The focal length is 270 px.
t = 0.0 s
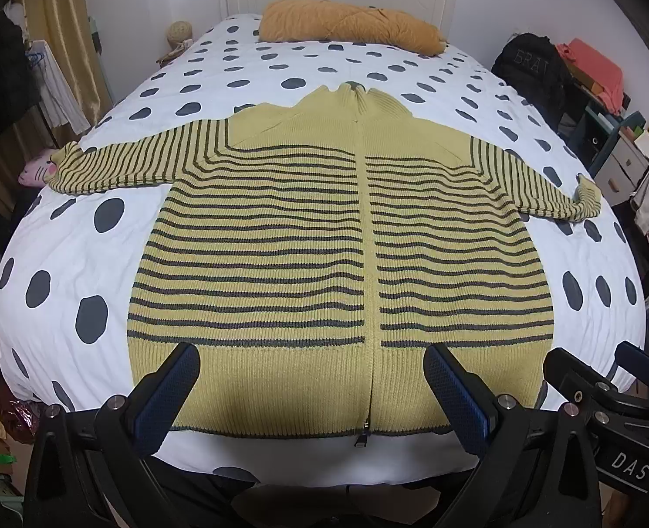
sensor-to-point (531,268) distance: 277 mm
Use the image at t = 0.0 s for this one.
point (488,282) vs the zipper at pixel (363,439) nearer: The zipper at pixel (363,439)
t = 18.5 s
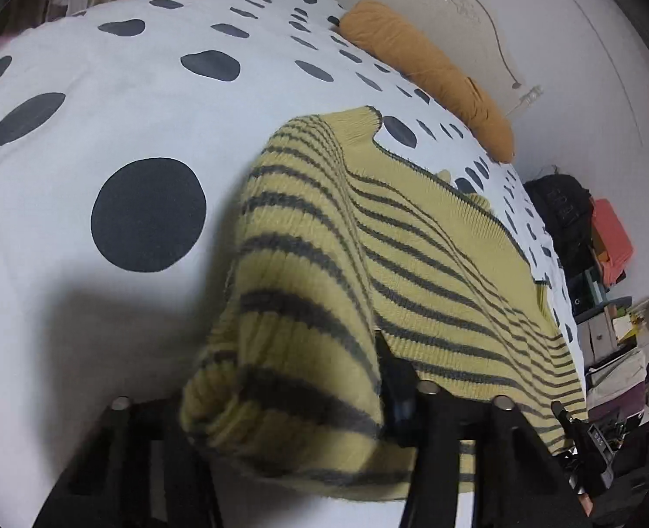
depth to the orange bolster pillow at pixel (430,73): 672 mm
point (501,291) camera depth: 246 mm
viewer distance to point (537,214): 824 mm
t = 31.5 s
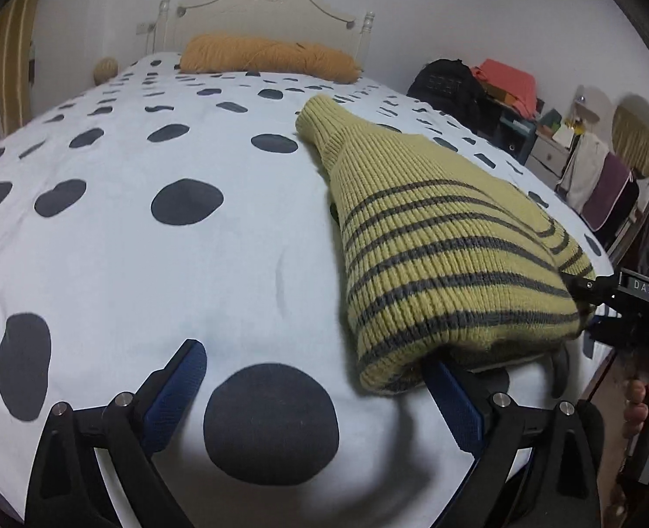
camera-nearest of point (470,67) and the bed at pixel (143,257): The bed at pixel (143,257)
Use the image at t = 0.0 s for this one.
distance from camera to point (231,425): 204 mm
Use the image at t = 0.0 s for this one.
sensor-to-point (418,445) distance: 225 mm
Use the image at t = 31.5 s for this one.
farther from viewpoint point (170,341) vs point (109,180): Point (109,180)
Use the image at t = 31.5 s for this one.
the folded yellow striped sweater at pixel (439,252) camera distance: 103 mm
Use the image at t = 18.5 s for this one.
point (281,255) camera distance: 79 mm
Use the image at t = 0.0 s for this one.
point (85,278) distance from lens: 245 mm
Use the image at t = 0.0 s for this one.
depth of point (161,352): 213 mm
